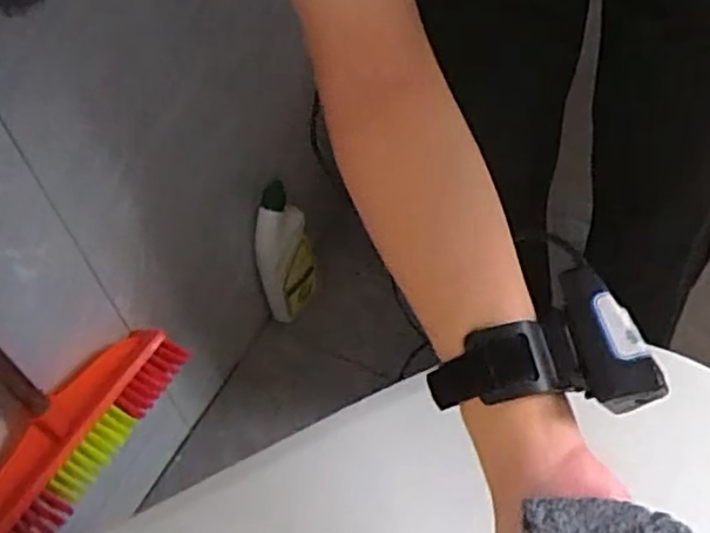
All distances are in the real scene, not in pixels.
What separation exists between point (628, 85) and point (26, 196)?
20.74 inches

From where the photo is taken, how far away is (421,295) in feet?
1.15

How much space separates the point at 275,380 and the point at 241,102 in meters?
0.41

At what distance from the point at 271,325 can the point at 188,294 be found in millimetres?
222

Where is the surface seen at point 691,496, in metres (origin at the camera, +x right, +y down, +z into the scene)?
(0.237, 0.162, 0.495)

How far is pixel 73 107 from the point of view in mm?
625

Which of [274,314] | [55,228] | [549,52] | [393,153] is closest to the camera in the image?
[393,153]

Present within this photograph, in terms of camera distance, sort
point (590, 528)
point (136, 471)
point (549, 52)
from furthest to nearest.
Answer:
point (136, 471) > point (549, 52) > point (590, 528)

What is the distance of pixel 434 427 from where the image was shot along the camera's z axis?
0.47 meters

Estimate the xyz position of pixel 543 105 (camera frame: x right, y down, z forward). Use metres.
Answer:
(0.166, -0.142, 0.619)

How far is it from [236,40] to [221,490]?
516mm

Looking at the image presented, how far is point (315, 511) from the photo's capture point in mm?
453

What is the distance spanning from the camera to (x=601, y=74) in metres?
0.61

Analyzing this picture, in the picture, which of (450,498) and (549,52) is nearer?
(450,498)

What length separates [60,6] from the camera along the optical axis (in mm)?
590

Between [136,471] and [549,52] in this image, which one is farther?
[136,471]

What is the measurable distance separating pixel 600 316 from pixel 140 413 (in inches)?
20.81

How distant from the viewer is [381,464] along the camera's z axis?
0.47m

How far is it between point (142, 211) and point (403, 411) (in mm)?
415

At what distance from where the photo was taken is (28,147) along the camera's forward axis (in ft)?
1.92

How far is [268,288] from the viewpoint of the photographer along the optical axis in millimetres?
998

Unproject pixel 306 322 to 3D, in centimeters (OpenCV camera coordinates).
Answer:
(-7.6, 8.6, 107.7)

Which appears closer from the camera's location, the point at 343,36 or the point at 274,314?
the point at 343,36
